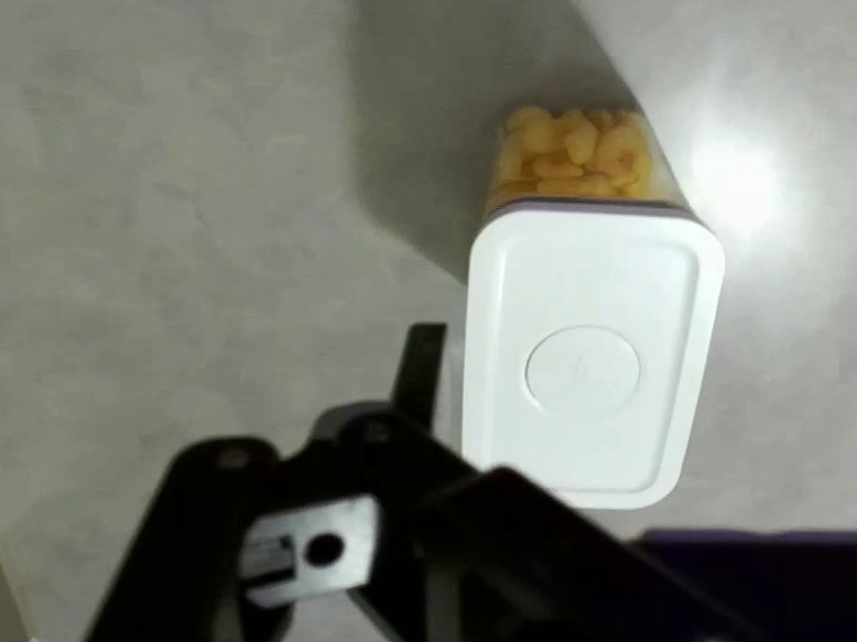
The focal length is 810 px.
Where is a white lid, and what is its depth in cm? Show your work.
Position in the image: (593, 273)
Edges: (465, 343), (704, 364)
Size in the image = √((704 − 465)² + (364 − 343)²) = 240 px
True size ≈ 10.6 cm
Depth = focal length × true size ÷ size in the image = 810 × 10.6 ÷ 240 = 35.8 cm
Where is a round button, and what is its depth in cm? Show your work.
Position in the image: (583, 365)
Edges: (527, 371), (639, 371)
Size in the image = 639 − 527 = 112 px
True size ≈ 5.0 cm
Depth = focal length × true size ÷ size in the image = 810 × 5.0 ÷ 112 = 36.2 cm
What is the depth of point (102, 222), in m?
0.509
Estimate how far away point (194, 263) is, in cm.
52.5
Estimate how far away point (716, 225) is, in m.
0.507
